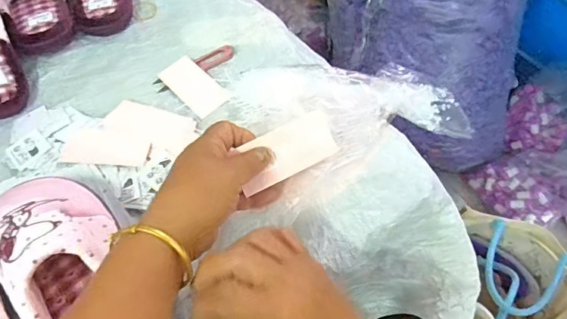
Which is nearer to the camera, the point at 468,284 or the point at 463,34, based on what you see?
the point at 468,284

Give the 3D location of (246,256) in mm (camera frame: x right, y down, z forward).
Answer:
(-26, 67, 313)

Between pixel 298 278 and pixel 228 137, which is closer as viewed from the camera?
pixel 298 278

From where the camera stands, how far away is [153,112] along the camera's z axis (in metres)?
0.517

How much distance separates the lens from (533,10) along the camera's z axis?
0.942 metres

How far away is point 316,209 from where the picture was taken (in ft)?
1.421

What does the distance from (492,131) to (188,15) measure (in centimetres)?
71.9

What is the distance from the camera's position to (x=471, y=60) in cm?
87.1

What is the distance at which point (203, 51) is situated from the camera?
566 mm

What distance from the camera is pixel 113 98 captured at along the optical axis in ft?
1.765

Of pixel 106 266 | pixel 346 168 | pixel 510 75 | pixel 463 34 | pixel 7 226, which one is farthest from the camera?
pixel 510 75

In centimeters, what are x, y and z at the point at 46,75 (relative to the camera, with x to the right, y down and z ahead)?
(-29.7, -10.5, 56.7)

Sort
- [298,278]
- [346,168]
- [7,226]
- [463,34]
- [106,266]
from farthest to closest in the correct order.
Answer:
1. [463,34]
2. [346,168]
3. [7,226]
4. [298,278]
5. [106,266]

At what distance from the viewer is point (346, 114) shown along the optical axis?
46.8 cm

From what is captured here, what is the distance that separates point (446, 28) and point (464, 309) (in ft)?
1.677

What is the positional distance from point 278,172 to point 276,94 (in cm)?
11.3

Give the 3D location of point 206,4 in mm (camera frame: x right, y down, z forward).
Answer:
(-105, -211, 616)

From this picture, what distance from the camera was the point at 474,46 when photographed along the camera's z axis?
857 mm

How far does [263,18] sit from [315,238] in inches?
12.56

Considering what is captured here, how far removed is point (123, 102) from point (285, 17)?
2.261 feet

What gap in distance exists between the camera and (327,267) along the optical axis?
420mm

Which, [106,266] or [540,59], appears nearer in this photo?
[106,266]

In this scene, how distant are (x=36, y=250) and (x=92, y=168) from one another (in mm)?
157
